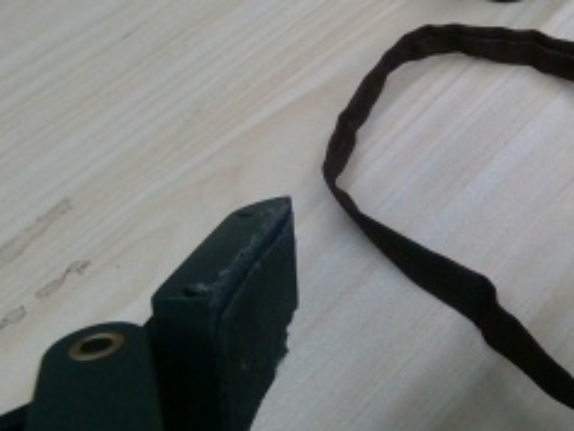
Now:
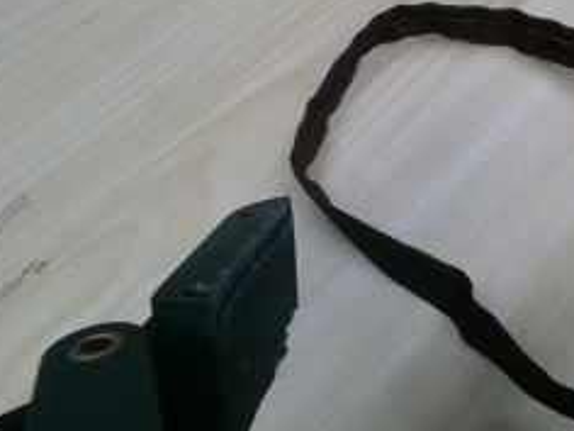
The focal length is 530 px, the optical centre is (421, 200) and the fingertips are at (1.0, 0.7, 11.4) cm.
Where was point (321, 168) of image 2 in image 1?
[350, 178]
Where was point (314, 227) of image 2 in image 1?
[343, 234]
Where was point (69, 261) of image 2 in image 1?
[109, 263]
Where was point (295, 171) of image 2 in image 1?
[326, 180]
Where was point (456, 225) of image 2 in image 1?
[479, 234]
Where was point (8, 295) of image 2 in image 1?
[51, 294]
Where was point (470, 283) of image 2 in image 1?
[494, 289]
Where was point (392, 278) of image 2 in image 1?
[418, 284]
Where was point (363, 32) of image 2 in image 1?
[391, 50]
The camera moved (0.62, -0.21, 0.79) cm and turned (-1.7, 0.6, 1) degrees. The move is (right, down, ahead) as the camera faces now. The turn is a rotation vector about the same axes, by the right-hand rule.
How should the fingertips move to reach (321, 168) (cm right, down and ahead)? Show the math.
Same point in image 1: (350, 178)
Lens distortion: small
Without the rotation = (350, 178) rotated by (1.7, -0.6, -1) degrees = (344, 163)
Shift in x = 344 - 321 = 23 px
Pixels from centre = 344 - 421 = -77 px
Depth = (focal length * move right - pixels from centre * move ahead) / shift = (530 * 0.62 - (-77) * 0.79) / 23 = (328.6 - (-60.83)) / 23 = 389.43 / 23 = 16.9 cm
Right of the camera = (x - centre x) * depth / focal length = (321 - 421) * 16.9 / 530 = -3.2 cm
Down from the camera = (y - centre y) * depth / focal length = (168 - 200) * 16.9 / 530 = -1.0 cm
From the fingertips = (right, down, depth) - fingertips = (-3.2, -1.0, 16.9) - (1.0, 0.7, 11.4) = (-4.2, -1.7, 5.5) cm
Between the fingers? no
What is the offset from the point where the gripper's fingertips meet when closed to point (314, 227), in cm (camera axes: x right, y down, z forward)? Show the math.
Same point in image 1: (343, 234)
Lens distortion: small
Without the rotation = (343, 234) rotated by (1.7, -0.6, -1) degrees = (338, 220)
Shift in x = 338 - 314 = 24 px
Pixels from centre = 338 - 421 = -83 px
Depth = (focal length * move right - pixels from centre * move ahead) / shift = (530 * 0.62 - (-83) * 0.79) / 24 = (328.6 - (-65.57)) / 24 = 394.17 / 24 = 16.4 cm
Right of the camera = (x - centre x) * depth / focal length = (314 - 421) * 16.4 / 530 = -3.3 cm
Down from the camera = (y - centre y) * depth / focal length = (227 - 200) * 16.4 / 530 = 0.8 cm
From the fingertips = (right, down, depth) - fingertips = (-3.3, 0.8, 16.4) - (1.0, 0.7, 11.4) = (-4.3, 0.1, 5.0) cm
Between the fingers? no
